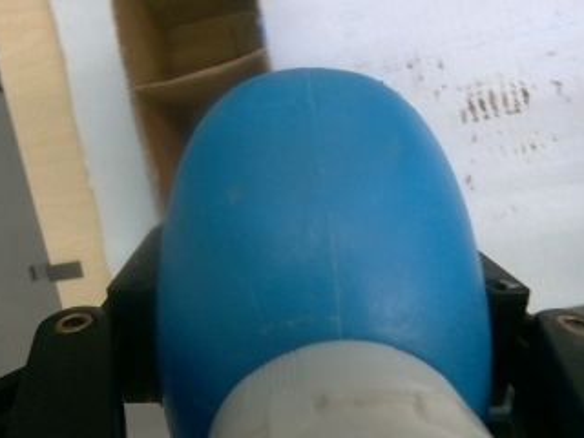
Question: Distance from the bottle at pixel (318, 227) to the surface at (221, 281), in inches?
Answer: My estimate is 0.7 inches.

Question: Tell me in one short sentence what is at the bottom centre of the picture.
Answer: It is a white cap.

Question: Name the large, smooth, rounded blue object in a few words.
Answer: a blue plastic bottle

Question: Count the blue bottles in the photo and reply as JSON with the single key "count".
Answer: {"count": 1}

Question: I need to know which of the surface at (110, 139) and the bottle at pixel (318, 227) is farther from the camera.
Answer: The more distant is the surface at (110, 139).

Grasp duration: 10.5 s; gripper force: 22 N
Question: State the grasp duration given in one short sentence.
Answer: The grasp duration is 10.5 s.

